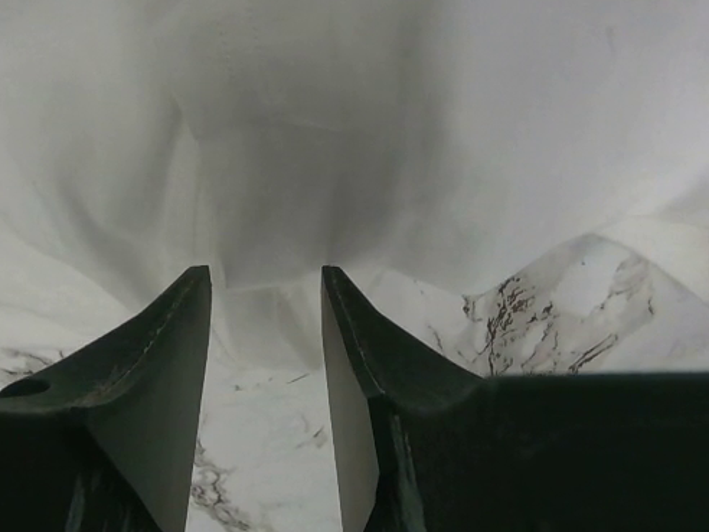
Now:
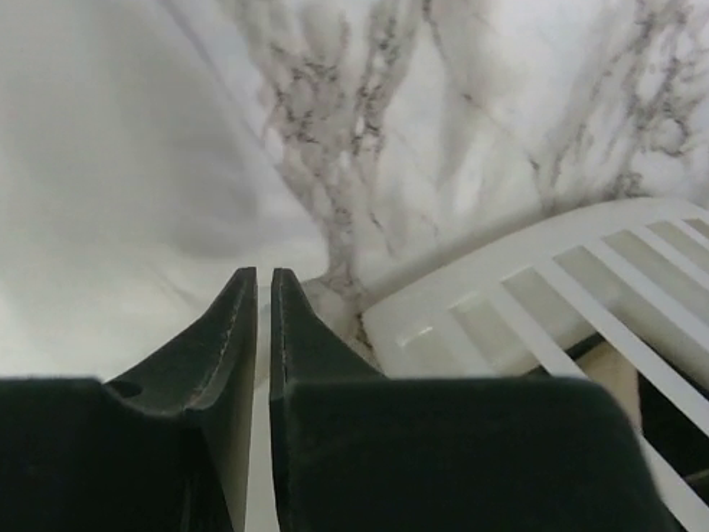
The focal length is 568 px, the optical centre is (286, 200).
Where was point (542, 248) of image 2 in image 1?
out of view
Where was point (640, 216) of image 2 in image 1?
out of view
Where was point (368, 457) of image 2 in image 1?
on the gripper
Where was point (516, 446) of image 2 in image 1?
on the gripper
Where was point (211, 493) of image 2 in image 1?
on the gripper
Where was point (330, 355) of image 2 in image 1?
on the gripper
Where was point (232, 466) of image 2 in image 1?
on the gripper
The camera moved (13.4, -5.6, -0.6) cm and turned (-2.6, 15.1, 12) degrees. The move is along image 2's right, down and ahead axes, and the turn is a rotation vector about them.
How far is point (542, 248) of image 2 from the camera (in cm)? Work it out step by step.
Match in image 1: out of view, so can't triangulate
Depth by eye ≈ 21.1 cm
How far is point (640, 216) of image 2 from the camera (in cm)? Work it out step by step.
Match in image 1: out of view, so can't triangulate
Depth by eye ≈ 21.8 cm
